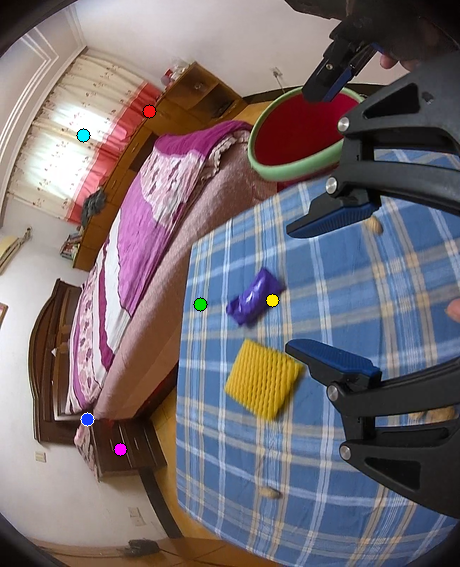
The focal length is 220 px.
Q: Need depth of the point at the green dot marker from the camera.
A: 14.7in.
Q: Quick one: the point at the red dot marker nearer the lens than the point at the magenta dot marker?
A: No.
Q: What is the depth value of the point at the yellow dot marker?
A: 10.4in.
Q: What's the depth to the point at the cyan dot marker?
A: 75.4in.
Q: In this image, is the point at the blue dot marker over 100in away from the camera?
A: No.
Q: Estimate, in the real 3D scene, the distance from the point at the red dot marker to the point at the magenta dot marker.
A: 149.2in.
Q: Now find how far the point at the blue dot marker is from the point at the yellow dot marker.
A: 66.4in.
